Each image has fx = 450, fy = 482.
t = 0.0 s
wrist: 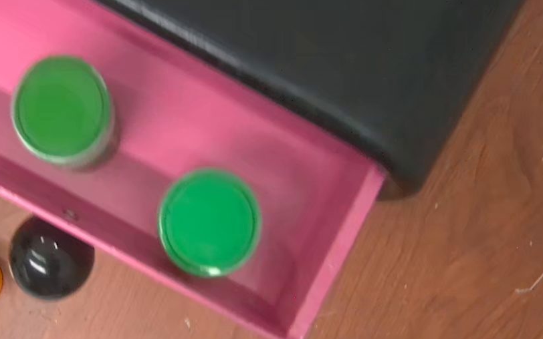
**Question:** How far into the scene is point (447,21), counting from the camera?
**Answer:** Approximately 0.154 m.

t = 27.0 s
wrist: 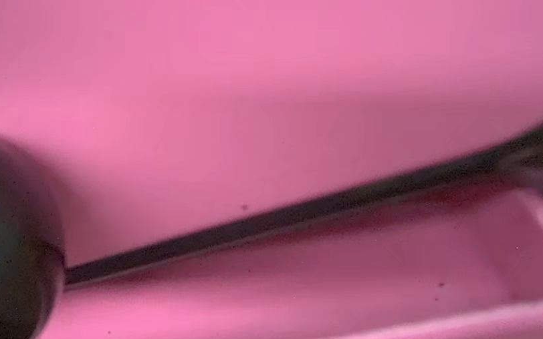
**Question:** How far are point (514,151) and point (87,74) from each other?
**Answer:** Approximately 0.062 m.

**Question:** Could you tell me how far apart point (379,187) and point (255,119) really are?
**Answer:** Approximately 0.024 m.

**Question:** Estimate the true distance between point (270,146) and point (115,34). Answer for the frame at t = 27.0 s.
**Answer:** Approximately 0.026 m.

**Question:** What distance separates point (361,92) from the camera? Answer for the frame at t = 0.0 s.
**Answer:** Approximately 0.144 m.

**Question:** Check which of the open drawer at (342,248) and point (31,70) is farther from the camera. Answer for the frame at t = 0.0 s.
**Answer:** The open drawer at (342,248).

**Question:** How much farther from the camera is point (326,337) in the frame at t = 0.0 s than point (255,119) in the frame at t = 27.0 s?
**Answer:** 0.258 m.

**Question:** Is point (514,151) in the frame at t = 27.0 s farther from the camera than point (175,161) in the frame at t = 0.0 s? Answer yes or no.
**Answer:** No.

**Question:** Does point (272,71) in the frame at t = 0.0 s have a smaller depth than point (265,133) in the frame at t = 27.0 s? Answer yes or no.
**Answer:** No.

